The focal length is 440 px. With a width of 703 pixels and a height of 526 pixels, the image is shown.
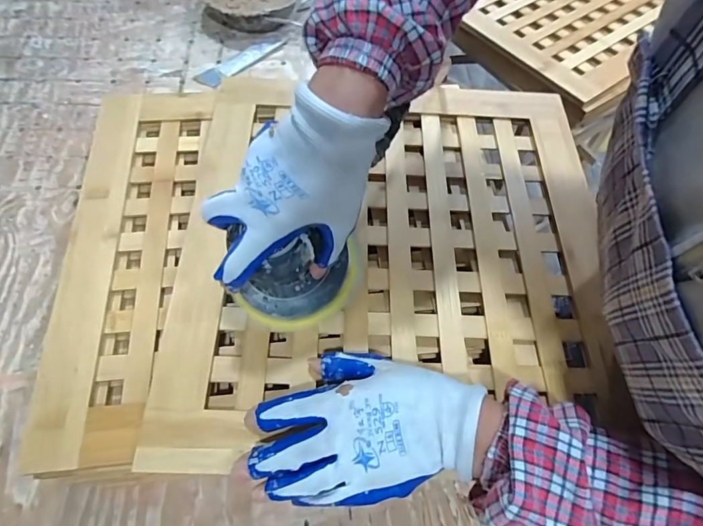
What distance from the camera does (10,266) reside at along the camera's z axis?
498mm

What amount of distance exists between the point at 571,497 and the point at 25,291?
55.1 centimetres

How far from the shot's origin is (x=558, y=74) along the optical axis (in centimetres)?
72.2

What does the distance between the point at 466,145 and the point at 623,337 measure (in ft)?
1.031

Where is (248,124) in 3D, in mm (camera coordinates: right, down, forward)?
(-117, -158, 502)

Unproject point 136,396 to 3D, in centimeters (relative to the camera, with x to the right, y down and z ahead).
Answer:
(-17.7, 11.0, 35.8)

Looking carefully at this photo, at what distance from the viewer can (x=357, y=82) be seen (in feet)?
0.877

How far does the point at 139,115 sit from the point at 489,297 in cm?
43.2

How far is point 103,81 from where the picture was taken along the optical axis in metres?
0.651

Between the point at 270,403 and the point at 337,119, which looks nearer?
the point at 337,119

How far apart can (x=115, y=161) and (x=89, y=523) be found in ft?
1.159

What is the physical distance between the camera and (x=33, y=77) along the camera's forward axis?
25.37 inches

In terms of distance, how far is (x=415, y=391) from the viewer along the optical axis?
12.17 inches

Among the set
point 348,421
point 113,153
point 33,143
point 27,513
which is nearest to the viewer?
point 348,421

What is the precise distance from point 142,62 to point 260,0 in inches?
8.18

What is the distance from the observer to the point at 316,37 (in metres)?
0.292

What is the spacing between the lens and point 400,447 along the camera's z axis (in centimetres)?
30.0

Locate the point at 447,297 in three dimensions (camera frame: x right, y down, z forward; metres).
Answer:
(0.088, 0.031, 0.404)

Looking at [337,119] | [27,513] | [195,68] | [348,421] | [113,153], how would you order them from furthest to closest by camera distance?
[195,68] → [113,153] → [27,513] → [348,421] → [337,119]

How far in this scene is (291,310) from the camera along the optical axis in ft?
1.182

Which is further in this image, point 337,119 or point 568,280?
point 568,280

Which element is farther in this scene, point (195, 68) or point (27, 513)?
point (195, 68)

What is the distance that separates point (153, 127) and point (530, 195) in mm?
429
